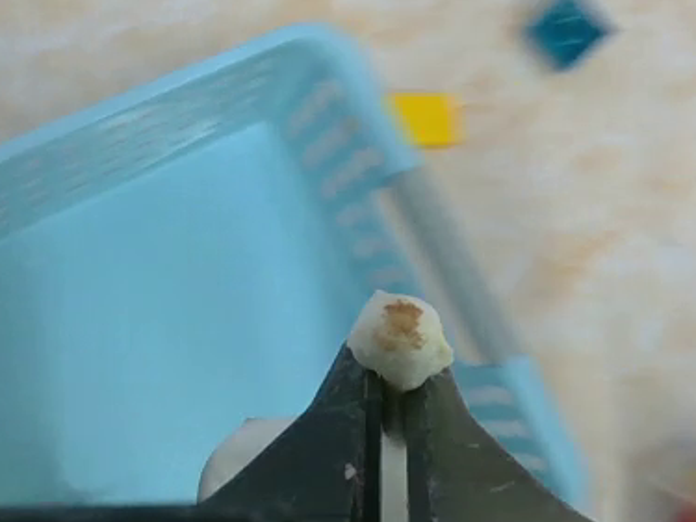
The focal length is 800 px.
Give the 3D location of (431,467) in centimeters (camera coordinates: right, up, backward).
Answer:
(0.9, -2.3, -8.7)

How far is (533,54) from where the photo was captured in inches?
16.36

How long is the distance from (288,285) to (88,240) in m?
0.085

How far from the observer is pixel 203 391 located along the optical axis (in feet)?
1.109

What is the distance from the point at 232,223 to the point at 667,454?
249 mm

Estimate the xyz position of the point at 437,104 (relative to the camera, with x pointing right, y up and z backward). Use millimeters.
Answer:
(43, 74, -380)

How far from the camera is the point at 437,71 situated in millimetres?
397

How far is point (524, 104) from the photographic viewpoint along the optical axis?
1.343ft

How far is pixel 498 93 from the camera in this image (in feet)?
1.331

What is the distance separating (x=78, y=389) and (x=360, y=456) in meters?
0.258

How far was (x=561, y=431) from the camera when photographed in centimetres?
29.3

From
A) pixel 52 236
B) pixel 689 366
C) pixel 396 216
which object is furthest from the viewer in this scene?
pixel 689 366

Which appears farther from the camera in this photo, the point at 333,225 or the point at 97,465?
the point at 333,225

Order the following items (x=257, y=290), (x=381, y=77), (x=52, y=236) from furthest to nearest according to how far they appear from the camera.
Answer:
(x=381, y=77) > (x=257, y=290) > (x=52, y=236)

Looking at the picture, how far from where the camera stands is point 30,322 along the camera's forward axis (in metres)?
0.322

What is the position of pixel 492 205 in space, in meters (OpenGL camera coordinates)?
(0.072, 0.028, -0.395)

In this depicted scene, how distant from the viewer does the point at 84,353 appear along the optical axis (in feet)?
1.070

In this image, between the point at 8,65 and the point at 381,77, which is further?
the point at 381,77

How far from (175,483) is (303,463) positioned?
10.13 inches

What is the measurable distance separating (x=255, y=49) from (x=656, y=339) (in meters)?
0.260

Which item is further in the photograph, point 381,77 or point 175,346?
point 381,77

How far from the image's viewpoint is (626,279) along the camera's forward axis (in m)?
0.411

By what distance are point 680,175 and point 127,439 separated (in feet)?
1.033
